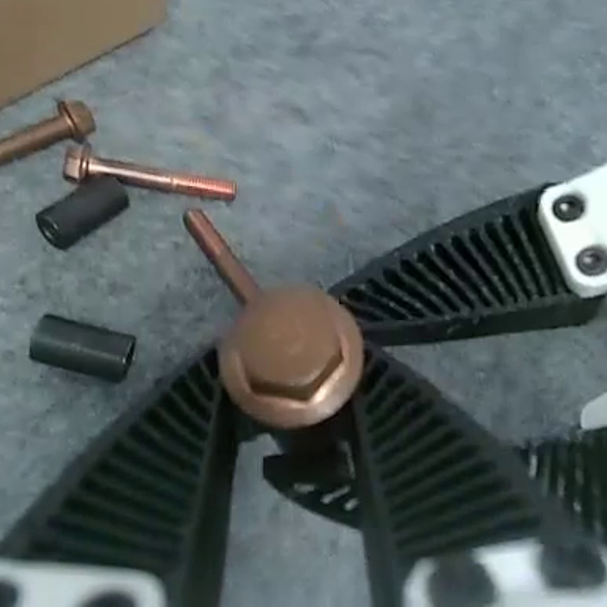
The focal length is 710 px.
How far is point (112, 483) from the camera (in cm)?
9.1
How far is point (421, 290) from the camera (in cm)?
14.1
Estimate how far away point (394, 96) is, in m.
0.40
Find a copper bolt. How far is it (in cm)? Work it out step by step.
Location: (84, 164)
Edges: (64, 161), (235, 183)
Apparent size = sqrt((235 - 64)^2 + (183 - 161)^2) = 172 px
Actual size ≈ 7.4 cm
Distance from the camera = focal length * actual size / apparent size = 710 * 7.4 / 172 = 30.5 cm
